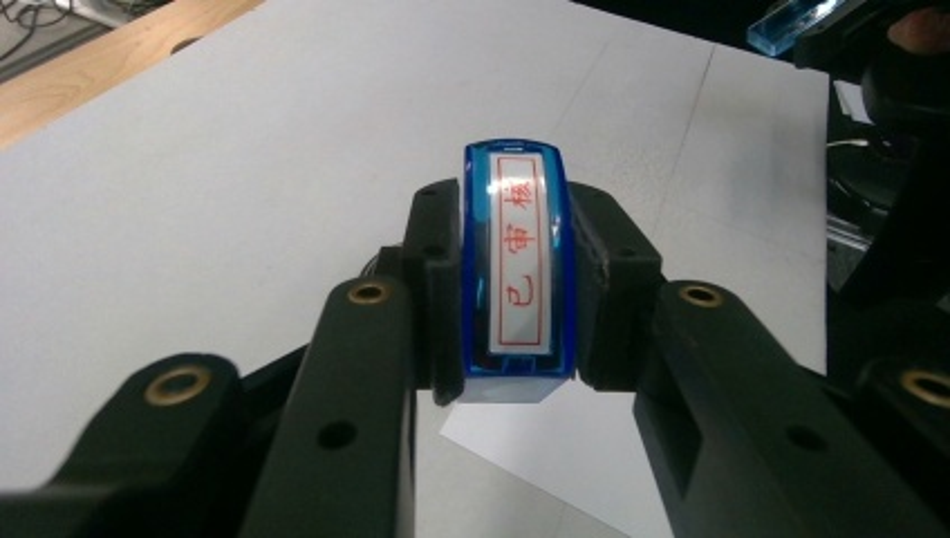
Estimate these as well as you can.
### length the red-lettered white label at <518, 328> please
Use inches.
I'd put the red-lettered white label at <518, 328> at 1.7 in.

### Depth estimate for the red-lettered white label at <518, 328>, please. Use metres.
The red-lettered white label at <518, 328> sits about 0.099 m away.

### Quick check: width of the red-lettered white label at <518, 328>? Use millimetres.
It's about 12 mm across.

